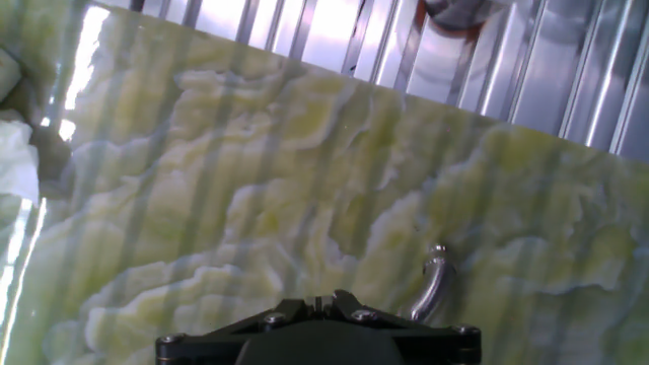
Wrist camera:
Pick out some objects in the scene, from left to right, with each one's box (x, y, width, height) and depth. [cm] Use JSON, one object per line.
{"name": "white plastic bag", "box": [0, 112, 39, 93], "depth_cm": 31.6}
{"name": "corrugated metal panel", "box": [143, 0, 506, 162], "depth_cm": 33.5}
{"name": "curved metal handle", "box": [400, 245, 56, 78], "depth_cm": 30.1}

